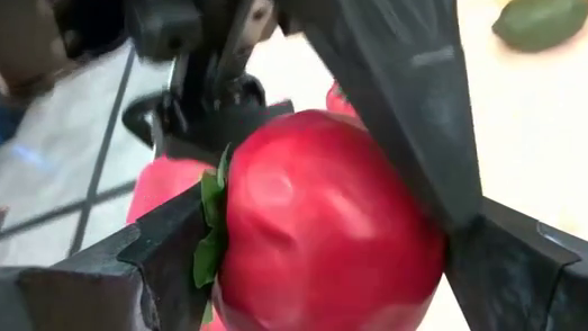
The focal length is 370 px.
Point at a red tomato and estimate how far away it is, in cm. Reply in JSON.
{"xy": [331, 268], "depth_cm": 7.6}
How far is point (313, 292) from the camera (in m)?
0.076
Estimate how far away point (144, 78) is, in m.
2.393
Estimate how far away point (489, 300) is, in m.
0.078
